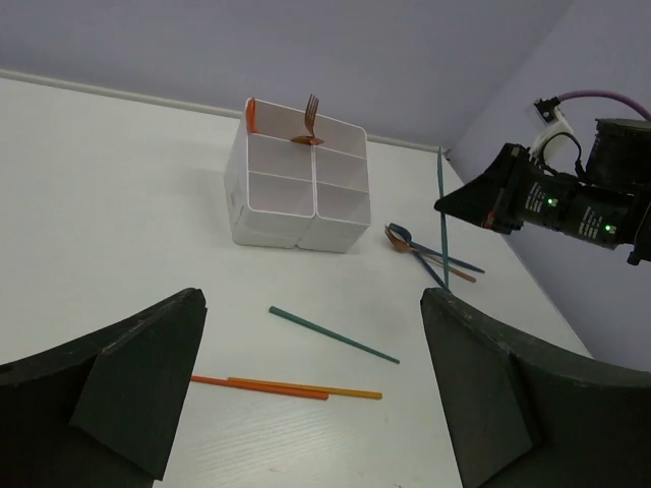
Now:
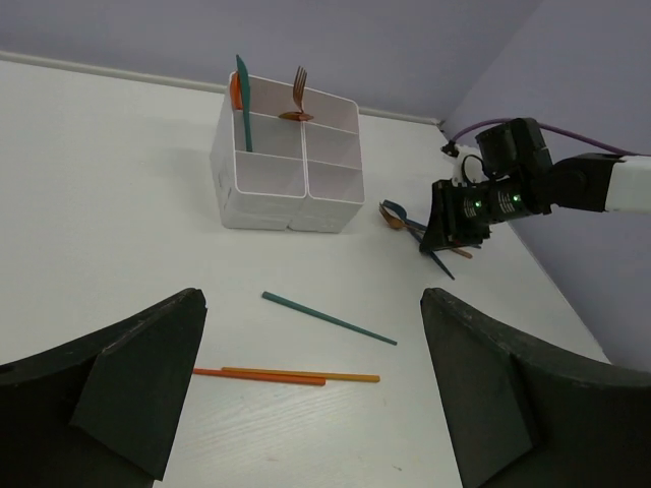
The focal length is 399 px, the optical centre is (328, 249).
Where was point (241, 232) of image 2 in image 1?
[251, 249]
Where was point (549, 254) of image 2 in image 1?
[553, 281]
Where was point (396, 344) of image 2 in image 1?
[398, 362]
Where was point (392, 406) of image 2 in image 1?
[393, 423]
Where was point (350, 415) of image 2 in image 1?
[352, 430]
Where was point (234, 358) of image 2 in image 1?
[240, 369]
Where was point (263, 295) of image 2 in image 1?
[271, 310]
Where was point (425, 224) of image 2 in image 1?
[430, 247]
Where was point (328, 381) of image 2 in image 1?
[330, 396]
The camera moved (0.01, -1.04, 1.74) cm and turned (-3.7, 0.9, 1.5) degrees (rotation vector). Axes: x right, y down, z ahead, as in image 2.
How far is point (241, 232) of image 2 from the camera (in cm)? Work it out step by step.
In image 1: (251, 249)
Lens distortion: small
With the camera's turn undone = (251, 249) rotated by (3.7, -0.9, -1.5) degrees = (244, 225)
Shift in y = 225 - 232 = -7 px, too small to triangulate
Estimated depth ≈ 52.0 cm
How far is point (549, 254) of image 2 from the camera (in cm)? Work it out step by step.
In image 1: (553, 281)
Lens distortion: small
With the camera's turn undone = (553, 281) rotated by (3.7, -0.9, -1.5) degrees = (545, 249)
Shift in y = 249 - 254 = -5 px, too small to triangulate
Estimated depth ≈ 84.2 cm
